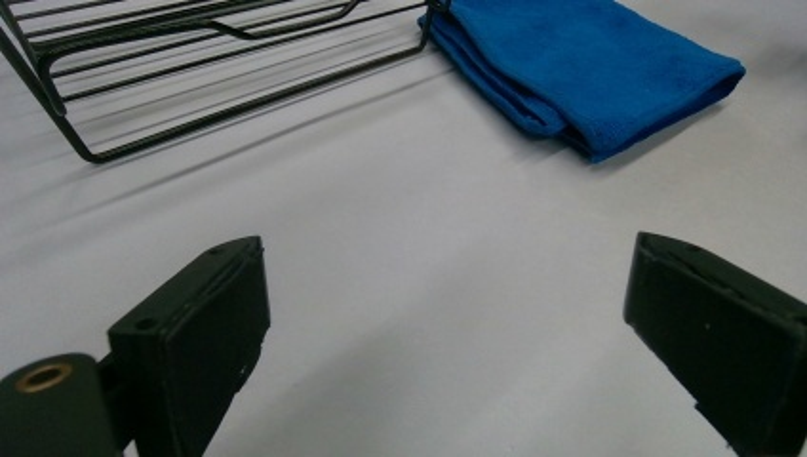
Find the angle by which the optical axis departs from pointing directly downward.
about 38°
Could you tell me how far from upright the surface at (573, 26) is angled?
about 88°
